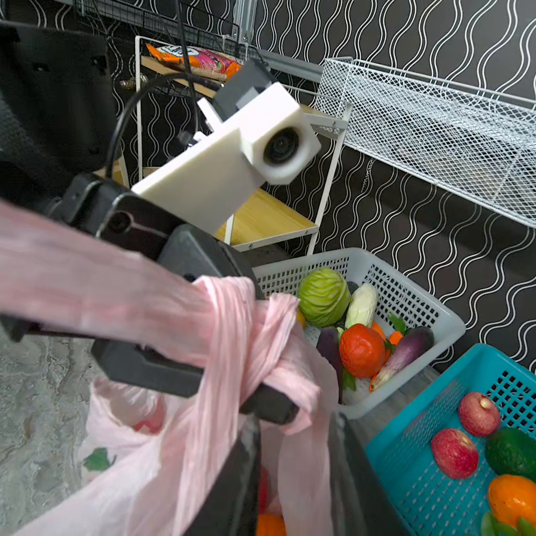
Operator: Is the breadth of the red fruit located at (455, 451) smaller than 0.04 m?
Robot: no
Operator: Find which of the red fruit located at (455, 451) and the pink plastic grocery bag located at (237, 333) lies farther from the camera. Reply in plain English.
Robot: Between the red fruit located at (455, 451) and the pink plastic grocery bag located at (237, 333), the object deeper in the scene is the red fruit.
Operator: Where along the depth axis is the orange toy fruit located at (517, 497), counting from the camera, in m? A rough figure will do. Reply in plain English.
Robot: From the viewpoint of this photo, the orange toy fruit located at (517, 497) is 0.34 m away.
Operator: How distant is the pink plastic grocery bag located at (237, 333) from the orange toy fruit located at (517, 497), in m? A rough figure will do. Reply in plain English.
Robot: Straight-line distance, the orange toy fruit located at (517, 497) to the pink plastic grocery bag located at (237, 333): 0.43 m.
